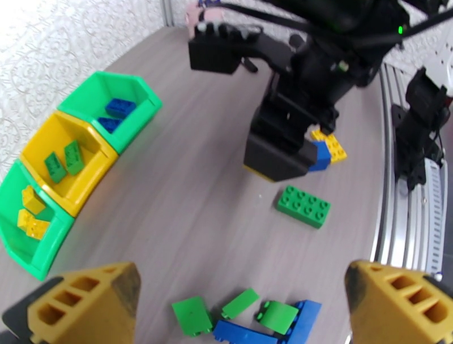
From the camera's view, does putting your hand on the right side of the green studded plastic brick at (299,205) and pushing move the green studded plastic brick at (299,205) toward the blue brick at (227,331)?

yes

To crop the blue brick at (227,331) out of this picture while leaving the green studded plastic brick at (299,205) in, which edge, right or left, should the crop come from?

left

If the gripper traveled in a straight line from the camera to each object, which trip would be shorter, the blue brick at (227,331) or the green studded plastic brick at (299,205)?

the blue brick

